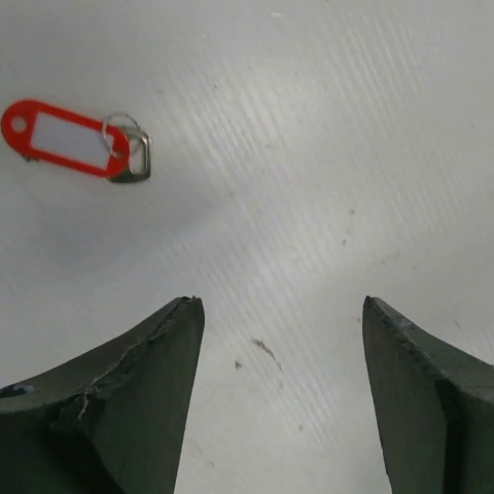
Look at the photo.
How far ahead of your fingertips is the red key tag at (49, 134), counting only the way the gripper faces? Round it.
About 7 cm along the axis.

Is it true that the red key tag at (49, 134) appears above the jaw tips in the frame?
Yes.

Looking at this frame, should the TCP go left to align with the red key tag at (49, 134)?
yes

